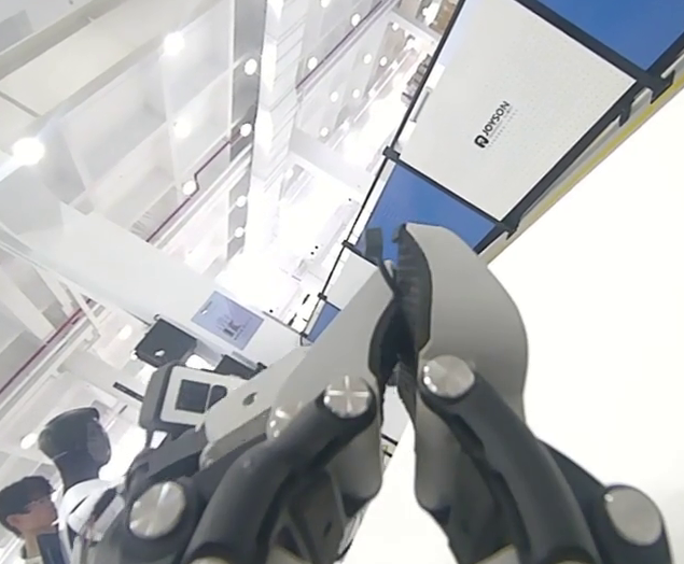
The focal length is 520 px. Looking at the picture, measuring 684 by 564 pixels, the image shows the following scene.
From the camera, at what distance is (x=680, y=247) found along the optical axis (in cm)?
31.7

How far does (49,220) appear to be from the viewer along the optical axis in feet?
20.88

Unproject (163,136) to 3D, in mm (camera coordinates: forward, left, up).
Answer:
(8493, 2829, 2449)

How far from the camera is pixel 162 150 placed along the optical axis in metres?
8.61

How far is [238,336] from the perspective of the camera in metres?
6.04

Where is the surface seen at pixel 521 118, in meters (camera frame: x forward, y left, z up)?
(2.744, -1.109, 0.975)

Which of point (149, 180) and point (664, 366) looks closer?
point (664, 366)

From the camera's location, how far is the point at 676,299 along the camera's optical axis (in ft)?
0.95

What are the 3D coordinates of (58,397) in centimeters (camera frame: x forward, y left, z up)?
(891.5, 461.2, -193.6)

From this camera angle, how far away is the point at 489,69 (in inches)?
101.93

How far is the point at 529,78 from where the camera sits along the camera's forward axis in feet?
8.27

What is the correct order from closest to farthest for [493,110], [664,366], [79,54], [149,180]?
[664,366] < [493,110] < [79,54] < [149,180]

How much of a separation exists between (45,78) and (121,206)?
85.68 inches

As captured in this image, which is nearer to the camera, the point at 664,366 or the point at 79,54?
the point at 664,366

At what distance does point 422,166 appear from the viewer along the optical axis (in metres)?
3.39

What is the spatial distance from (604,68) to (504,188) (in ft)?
3.45

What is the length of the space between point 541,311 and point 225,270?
29.837 ft

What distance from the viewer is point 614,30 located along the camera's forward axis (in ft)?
7.01

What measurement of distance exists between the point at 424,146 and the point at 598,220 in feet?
9.54

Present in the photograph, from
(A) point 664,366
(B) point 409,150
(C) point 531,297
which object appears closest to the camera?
(A) point 664,366

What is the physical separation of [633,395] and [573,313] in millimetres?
146

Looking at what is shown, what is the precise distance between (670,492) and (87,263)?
6.77 m
